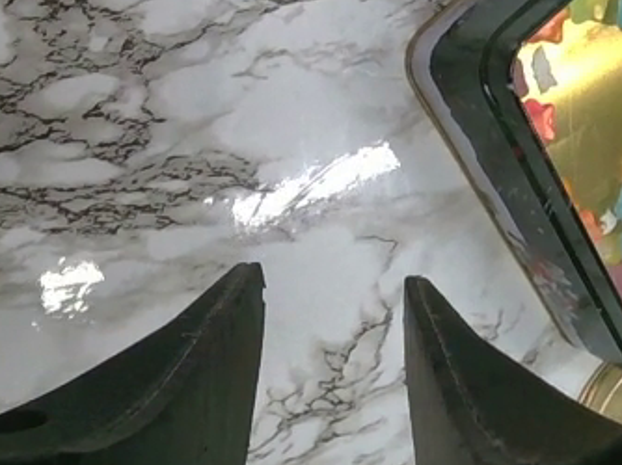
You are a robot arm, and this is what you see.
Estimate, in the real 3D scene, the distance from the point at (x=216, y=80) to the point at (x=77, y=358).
About 0.096 metres apart.
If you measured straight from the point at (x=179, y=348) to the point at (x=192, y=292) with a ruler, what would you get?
Close to 0.141 metres.
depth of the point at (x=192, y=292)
The depth is 0.243 metres.
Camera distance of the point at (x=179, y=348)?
The depth is 0.103 metres.
